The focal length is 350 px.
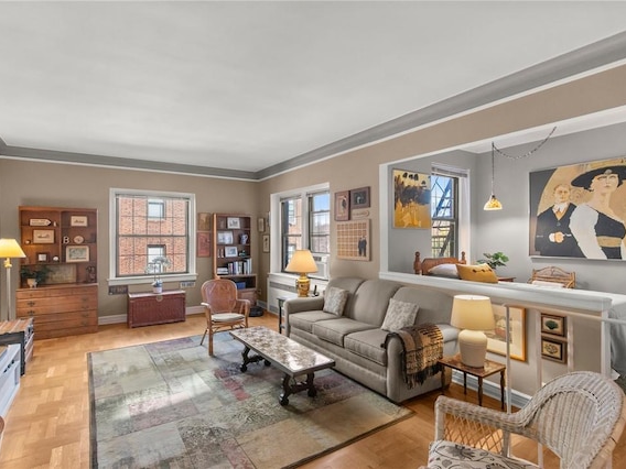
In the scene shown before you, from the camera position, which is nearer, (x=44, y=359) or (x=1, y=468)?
(x=1, y=468)

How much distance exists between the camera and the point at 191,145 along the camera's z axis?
499 centimetres

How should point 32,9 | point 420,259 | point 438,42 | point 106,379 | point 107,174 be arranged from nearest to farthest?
point 32,9
point 438,42
point 106,379
point 420,259
point 107,174

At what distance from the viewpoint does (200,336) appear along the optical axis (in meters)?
4.94

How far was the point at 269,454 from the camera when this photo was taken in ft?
7.57

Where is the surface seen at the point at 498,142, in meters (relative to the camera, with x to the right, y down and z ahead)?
(2.85, -1.42, 5.48)

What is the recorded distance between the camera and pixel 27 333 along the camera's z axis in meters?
3.85

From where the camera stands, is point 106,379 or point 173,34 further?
point 106,379

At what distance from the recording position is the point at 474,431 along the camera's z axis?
2648 millimetres

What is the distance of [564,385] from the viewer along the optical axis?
1591mm

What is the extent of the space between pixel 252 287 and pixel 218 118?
3.83m

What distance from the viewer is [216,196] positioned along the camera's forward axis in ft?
21.8

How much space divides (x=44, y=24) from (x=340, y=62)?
1947mm

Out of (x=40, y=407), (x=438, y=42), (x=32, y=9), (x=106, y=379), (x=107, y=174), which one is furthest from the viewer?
(x=107, y=174)

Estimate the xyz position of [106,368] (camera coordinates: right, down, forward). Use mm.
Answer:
(-2267, 1465, 3699)

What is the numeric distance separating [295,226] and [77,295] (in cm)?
362

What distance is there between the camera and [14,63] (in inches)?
98.8

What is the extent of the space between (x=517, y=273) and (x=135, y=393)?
547 cm

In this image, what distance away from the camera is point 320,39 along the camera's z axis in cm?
233

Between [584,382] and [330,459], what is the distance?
154 cm

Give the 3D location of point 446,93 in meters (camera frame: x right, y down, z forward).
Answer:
(1.23, -1.31, 3.26)

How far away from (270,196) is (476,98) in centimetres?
420

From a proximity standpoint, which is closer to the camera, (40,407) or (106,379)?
(40,407)
